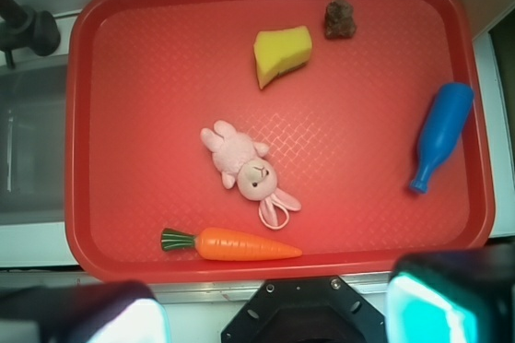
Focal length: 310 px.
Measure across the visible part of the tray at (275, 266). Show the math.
Actual span ~ 44.5 cm
Edge pixels: (65, 138), (482, 114)
Span in pixels = sqrt((482 - 65)**2 + (138 - 114)**2) = 418 px
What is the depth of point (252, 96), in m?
0.333
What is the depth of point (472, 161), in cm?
32.0
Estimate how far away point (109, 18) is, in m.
0.335
